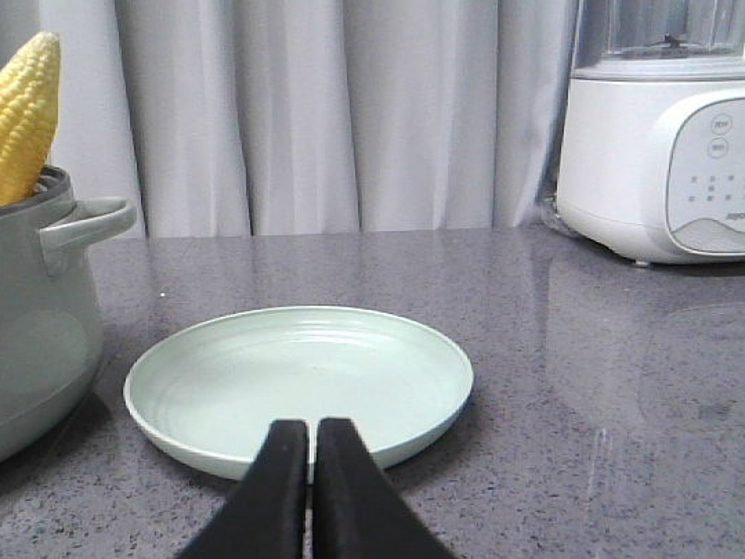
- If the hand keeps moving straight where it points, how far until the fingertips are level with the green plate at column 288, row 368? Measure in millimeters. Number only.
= 295
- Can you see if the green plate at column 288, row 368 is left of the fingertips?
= Yes
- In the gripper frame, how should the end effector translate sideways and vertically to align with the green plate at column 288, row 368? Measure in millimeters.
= left by 15, then down by 131
